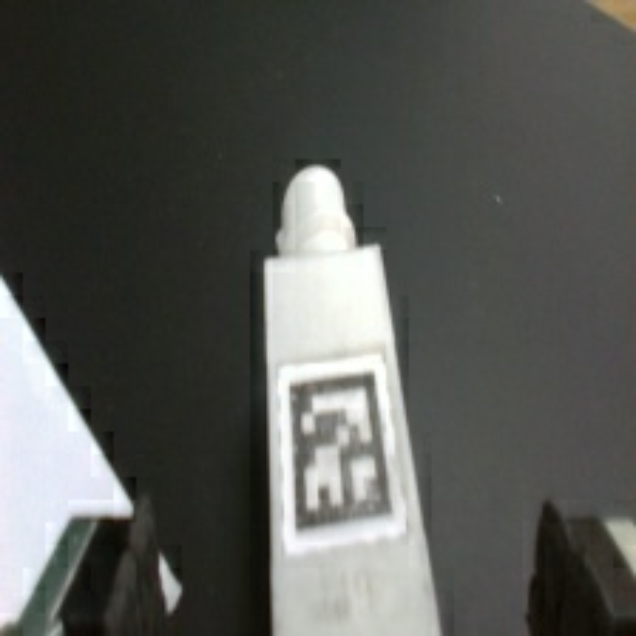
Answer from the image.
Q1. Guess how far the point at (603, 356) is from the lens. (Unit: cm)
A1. 14.2

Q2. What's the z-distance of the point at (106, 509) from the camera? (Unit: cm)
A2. 12.0

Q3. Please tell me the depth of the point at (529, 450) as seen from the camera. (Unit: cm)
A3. 12.9

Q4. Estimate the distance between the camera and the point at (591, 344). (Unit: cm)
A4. 14.3

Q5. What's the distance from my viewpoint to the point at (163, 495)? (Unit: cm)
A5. 12.2

